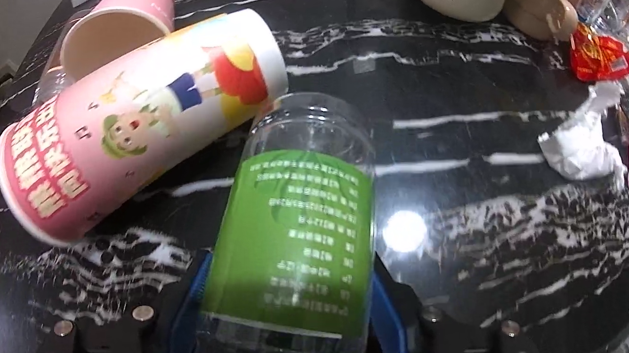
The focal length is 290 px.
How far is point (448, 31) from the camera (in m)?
0.193
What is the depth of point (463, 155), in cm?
15.3
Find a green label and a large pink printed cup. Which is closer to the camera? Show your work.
Green label: pixel (291, 262), depth ≈ 7.9 cm
Large pink printed cup: pixel (147, 110), depth ≈ 12.0 cm
Compare the depths: 7.9 < 12.0
Closer: green label
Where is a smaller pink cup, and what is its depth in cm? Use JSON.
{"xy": [137, 12], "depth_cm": 14.0}
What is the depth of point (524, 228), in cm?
12.9
